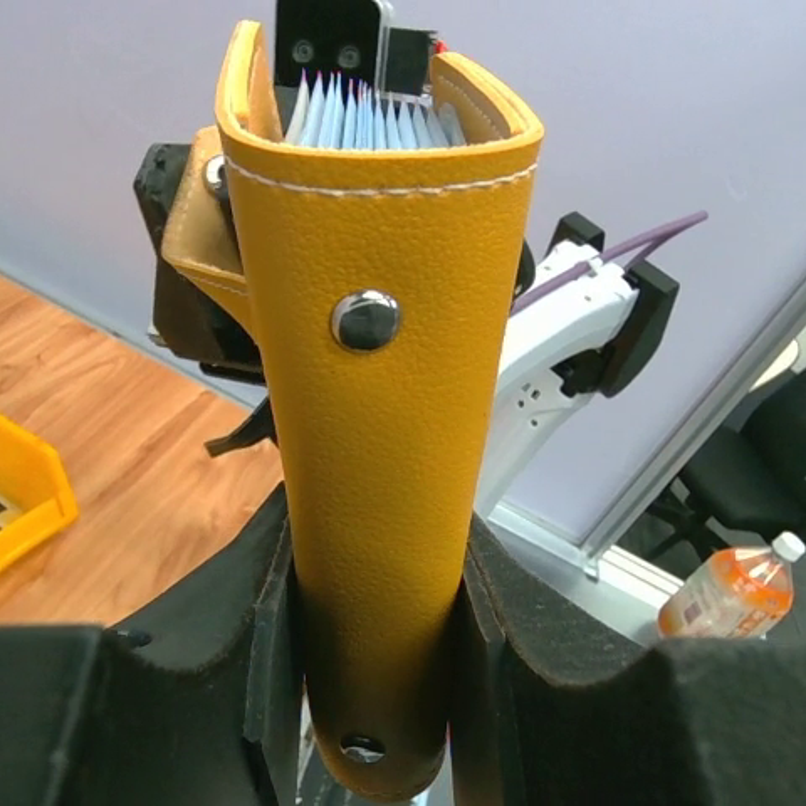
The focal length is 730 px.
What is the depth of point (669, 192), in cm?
76.5
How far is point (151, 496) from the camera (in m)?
0.745
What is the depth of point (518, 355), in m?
0.427
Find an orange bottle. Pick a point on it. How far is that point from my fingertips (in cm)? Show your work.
Where the fingertips would meet: pixel (385, 501), depth ≈ 14.9 cm
Orange bottle: pixel (729, 603), depth ≈ 85.1 cm
Forward = object depth - fingertip depth = 85.1 - 14.9 = 70.2 cm
Right of the fingertips ≈ 40.3 cm
Down from the fingertips ≈ 21.0 cm
Total distance = √(forward² + right² + down²) = √(70.2² + 40.3² + 21.0²) = 83.6 cm
